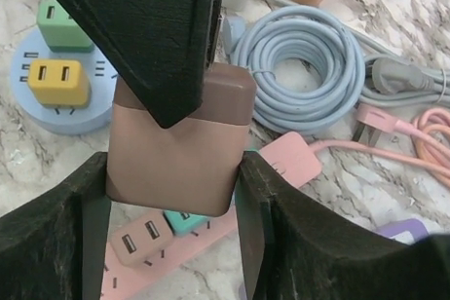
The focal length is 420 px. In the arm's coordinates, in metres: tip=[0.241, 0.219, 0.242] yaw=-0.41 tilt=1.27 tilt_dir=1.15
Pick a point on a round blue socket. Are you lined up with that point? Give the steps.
Round blue socket: pixel (63, 120)
Where the gripper would land if it went straight down: (175, 158)
Error right in the image ≈ -0.095 m
Error up in the image ≈ 0.088 m
Image right, in the arm's axes = (cos(yaw), sin(yaw)) = (cos(-0.41), sin(-0.41)) = (0.917, -0.399)
Image up, in the arm's axes = (-sin(yaw), cos(yaw)) = (0.399, 0.917)
Move = error right × image right + error up × image up = -0.095 × (0.917, -0.399) + 0.088 × (0.399, 0.917) = (-0.052, 0.119) m
New position = tip + move = (0.241, 0.219) + (-0.052, 0.119) = (0.189, 0.338) m
Distance to move = √((-0.052)² + 0.119²) = 0.130 m
Lined up (within 0.02 m)? 0.130 ≥ 0.02, so no
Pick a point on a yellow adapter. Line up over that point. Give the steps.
Yellow adapter: pixel (58, 79)
Where the gripper would land if it went straight down: (175, 158)
Error right in the image ≈ -0.090 m
Error up in the image ≈ 0.105 m
Image right, in the arm's axes = (cos(yaw), sin(yaw)) = (cos(-0.41), sin(-0.41)) = (0.917, -0.399)
Image up, in the arm's axes = (-sin(yaw), cos(yaw)) = (0.399, 0.917)
Move = error right × image right + error up × image up = -0.090 × (0.917, -0.399) + 0.105 × (0.399, 0.917) = (-0.041, 0.132) m
New position = tip + move = (0.241, 0.219) + (-0.041, 0.132) = (0.200, 0.351) m
Distance to move = √((-0.041)² + 0.132²) = 0.138 m
Already lined up (within 0.02 m)? 0.138 ≥ 0.02, so no
